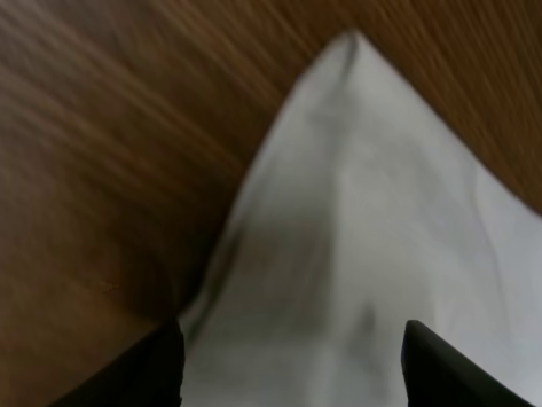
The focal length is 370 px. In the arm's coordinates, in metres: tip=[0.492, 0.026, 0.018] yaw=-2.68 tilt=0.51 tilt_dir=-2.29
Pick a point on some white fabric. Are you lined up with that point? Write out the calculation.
White fabric: at (381, 236)
Spot straight below the gripper: (256, 295)
Error right in the image ≈ 0.048 m
Error up in the image ≈ 0.013 m
Image right, in the arm's axes = (cos(yaw), sin(yaw)) = (cos(-2.68), sin(-2.68)) = (-0.895, -0.445)
Image up, in the arm's axes = (-sin(yaw), cos(yaw)) = (0.445, -0.895)
Move = error right × image right + error up × image up = 0.048 × (-0.895, -0.445) + 0.013 × (0.445, -0.895) = (-0.037, -0.033) m
Goal = tip + move = (0.492, 0.026) + (-0.037, -0.033) = (0.455, -0.007) m
Distance to move = √((-0.037)² + (-0.033)²) = 0.050 m
Lined up (within 0.02 m)? 0.050 ≥ 0.02, so no
